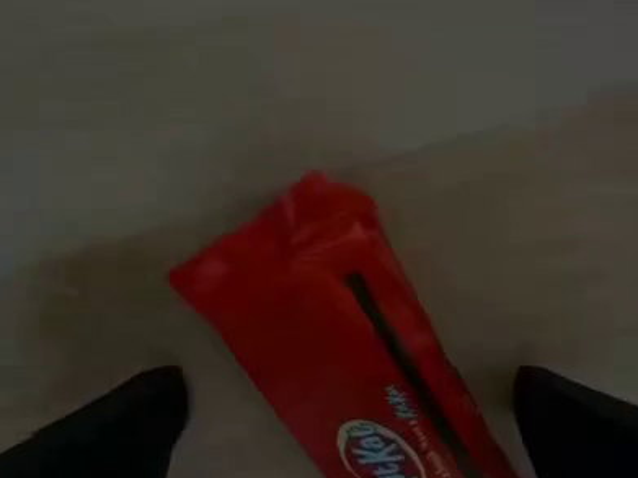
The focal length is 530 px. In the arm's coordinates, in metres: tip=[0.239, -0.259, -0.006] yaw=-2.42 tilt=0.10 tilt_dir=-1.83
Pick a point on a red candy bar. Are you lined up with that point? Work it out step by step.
Red candy bar: pixel (367, 392)
Spot straight below the gripper: (353, 390)
Gap right in the image ≈ 0.000 m
Gap up in the image ≈ 0.007 m
Image right, in the arm's axes = (cos(yaw), sin(yaw)) = (cos(-2.42), sin(-2.42)) = (-0.751, -0.661)
Image up, in the arm's axes = (-sin(yaw), cos(yaw)) = (0.661, -0.751)
Move = gap right × image right + gap up × image up = 0.000 × (-0.751, -0.661) + 0.007 × (0.661, -0.751) = (0.005, -0.005) m
New position = tip + move = (0.239, -0.259) + (0.005, -0.005) = (0.244, -0.264) m
Length of the move = √(0.005² + (-0.005)²) = 0.007 m
Lined up (within 0.02 m)? 0.007 < 0.02, so yes
